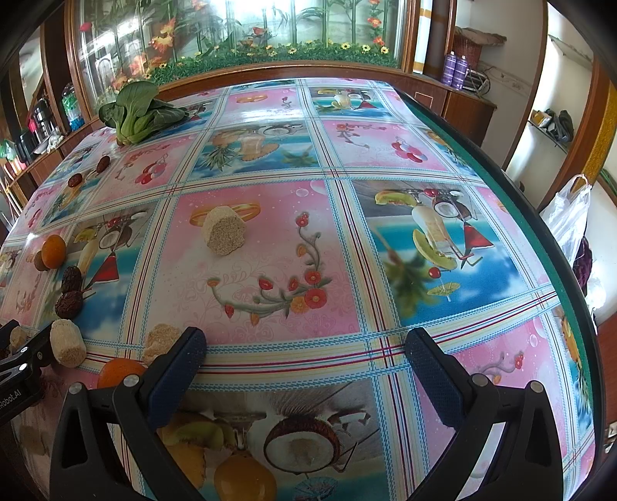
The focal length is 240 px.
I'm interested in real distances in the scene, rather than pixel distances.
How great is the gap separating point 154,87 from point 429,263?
0.416 m

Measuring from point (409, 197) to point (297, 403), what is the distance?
167 millimetres

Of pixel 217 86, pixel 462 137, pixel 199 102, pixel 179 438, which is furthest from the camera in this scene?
pixel 217 86

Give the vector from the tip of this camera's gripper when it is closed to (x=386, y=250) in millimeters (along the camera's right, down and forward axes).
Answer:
(50, -43, 15)

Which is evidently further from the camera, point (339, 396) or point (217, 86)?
point (217, 86)

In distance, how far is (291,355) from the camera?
0.348 feet

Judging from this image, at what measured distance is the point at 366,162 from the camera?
206 mm

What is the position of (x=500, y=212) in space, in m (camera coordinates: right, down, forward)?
(0.194, -0.049, 0.175)

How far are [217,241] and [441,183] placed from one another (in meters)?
0.202

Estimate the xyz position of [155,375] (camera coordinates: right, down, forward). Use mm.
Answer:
(-54, 41, 65)

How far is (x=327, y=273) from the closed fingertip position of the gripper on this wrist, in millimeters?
32

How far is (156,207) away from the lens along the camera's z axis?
0.169 m

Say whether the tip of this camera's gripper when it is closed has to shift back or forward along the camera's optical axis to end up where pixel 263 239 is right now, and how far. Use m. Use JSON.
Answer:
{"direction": "forward", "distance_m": 0.019}

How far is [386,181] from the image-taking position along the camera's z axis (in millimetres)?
188

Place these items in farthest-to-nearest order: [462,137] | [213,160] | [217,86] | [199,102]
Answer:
[217,86], [199,102], [462,137], [213,160]

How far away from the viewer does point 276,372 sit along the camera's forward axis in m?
0.101

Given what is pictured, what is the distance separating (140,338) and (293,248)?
108 mm

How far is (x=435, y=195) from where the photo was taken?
0.590ft

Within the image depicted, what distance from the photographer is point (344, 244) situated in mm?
147

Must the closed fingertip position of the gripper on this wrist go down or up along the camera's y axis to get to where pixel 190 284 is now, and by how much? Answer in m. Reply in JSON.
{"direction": "up", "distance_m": 0.022}

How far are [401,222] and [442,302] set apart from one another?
0.214ft

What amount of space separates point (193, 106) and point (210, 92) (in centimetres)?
6.2

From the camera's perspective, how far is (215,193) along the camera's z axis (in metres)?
0.177

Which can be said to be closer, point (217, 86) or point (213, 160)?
point (213, 160)

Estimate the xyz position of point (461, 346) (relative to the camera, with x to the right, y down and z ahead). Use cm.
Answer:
(8.6, 4.7, 10.5)

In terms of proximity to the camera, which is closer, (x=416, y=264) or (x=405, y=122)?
(x=416, y=264)

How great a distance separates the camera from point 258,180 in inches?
7.32
